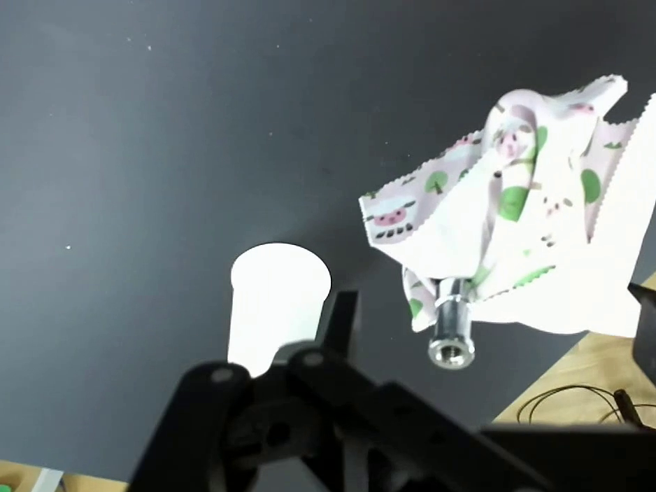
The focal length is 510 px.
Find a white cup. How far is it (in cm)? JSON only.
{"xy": [279, 273], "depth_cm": 46.4}
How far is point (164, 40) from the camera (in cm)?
34.8
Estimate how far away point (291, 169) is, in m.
0.42
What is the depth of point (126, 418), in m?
0.60
